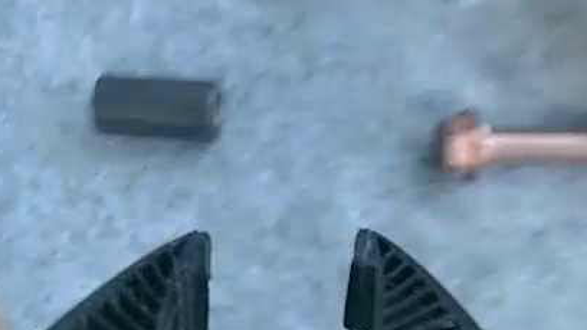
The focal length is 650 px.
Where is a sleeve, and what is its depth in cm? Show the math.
Pixel: (157, 105)
Edge pixels: (91, 102), (220, 112)
Size in the image = sqrt((220 - 91)**2 + (112 - 102)**2) = 129 px
Real size ~ 3.5 cm
Depth = focal length * real size / size in the image = 650 * 3.5 / 129 = 17.6 cm
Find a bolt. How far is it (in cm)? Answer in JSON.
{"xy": [569, 144], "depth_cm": 17.2}
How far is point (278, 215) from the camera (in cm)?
18.3
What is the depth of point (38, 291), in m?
0.19
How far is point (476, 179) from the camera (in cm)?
17.9
